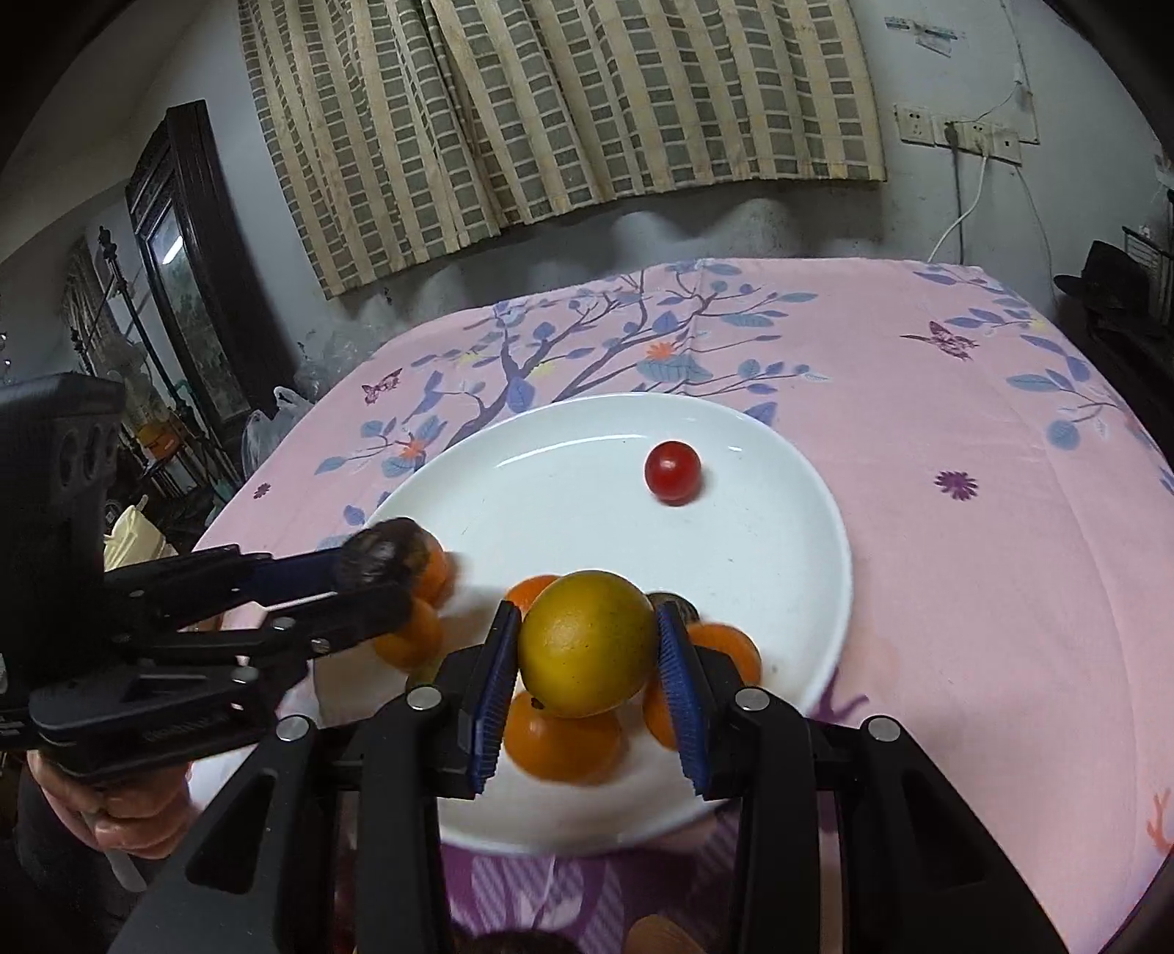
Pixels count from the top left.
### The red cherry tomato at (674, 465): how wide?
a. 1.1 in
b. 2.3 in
a. 1.1 in

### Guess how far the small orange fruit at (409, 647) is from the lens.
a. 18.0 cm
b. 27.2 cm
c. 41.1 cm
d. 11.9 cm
a. 18.0 cm

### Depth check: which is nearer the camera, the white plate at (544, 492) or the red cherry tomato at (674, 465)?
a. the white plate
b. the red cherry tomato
b. the red cherry tomato

